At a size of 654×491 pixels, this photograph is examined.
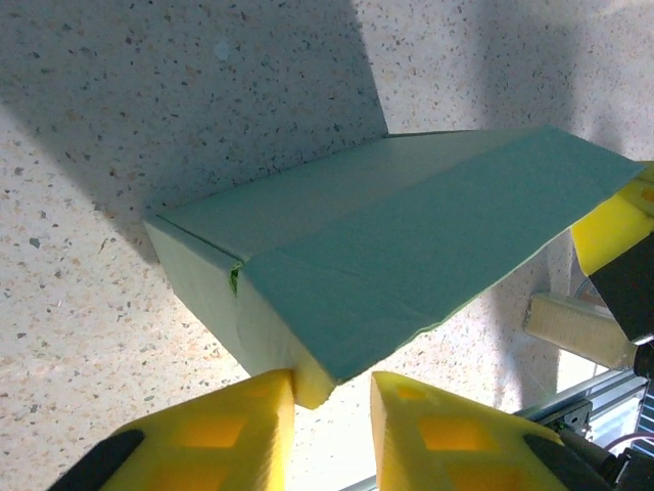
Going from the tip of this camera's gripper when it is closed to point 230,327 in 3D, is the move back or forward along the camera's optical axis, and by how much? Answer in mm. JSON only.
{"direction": "forward", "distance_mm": 29}

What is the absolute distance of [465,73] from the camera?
10.78 inches

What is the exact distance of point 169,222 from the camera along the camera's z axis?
0.166 metres

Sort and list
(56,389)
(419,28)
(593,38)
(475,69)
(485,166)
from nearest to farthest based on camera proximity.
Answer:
(485,166) → (56,389) → (419,28) → (475,69) → (593,38)

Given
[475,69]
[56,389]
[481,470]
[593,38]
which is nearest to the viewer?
[481,470]

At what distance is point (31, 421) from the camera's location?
0.174m

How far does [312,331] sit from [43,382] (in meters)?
0.157

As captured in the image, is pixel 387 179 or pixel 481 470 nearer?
pixel 481 470

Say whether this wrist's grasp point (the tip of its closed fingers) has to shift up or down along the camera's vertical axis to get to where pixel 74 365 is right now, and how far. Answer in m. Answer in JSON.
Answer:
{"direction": "down", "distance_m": 0.021}

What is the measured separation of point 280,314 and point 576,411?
544mm

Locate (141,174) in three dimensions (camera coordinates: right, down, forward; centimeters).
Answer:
(-8.3, -3.2, 17.8)

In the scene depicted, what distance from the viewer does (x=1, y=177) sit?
152 millimetres

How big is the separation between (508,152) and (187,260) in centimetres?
12.2

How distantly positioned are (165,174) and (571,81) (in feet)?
1.148

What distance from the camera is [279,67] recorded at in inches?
7.94

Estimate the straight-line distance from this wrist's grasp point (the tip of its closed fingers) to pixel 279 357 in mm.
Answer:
15

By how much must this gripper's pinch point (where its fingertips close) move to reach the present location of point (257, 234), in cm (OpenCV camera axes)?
(-2.2, -3.7, 2.5)

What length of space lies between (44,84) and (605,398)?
699mm

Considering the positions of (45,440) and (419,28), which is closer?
(45,440)

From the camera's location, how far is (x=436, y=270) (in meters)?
0.101

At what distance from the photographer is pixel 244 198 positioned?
16.6 cm

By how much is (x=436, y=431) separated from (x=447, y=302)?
0.032 metres

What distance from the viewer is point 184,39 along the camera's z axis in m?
0.176

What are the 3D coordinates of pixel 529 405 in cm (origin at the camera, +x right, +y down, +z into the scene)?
(22.1, 17.5, 42.9)

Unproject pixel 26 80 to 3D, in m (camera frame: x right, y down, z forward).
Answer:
(-0.114, -0.062, 0.150)

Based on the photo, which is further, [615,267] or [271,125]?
[271,125]

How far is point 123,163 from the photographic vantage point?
17.3 cm
